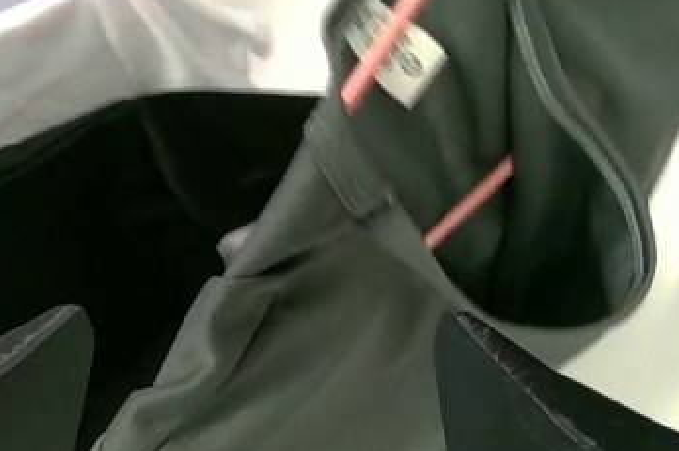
Prompt: How far does the hand have to reach forward to get level with the small white label near x=418, y=57? Reply in plain English.
Response: The along-axis distance from the fingertips to the small white label near x=418, y=57 works out to 4 inches.

